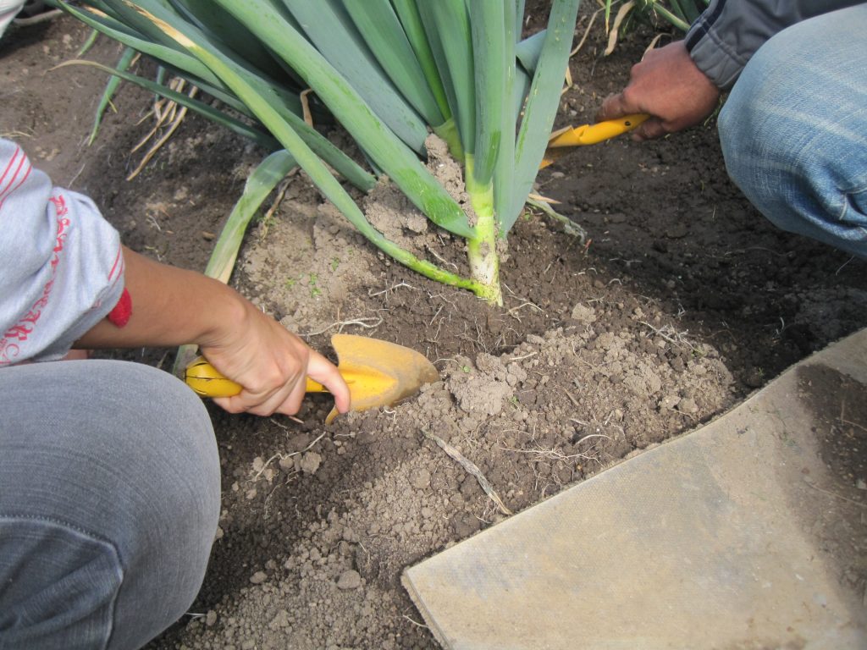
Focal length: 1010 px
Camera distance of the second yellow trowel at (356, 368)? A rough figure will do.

From where the picture was taken, the second yellow trowel at (356, 368) is about 96 centimeters away.

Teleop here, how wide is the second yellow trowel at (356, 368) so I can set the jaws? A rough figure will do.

For the second yellow trowel at (356, 368), the width is 9 centimeters.

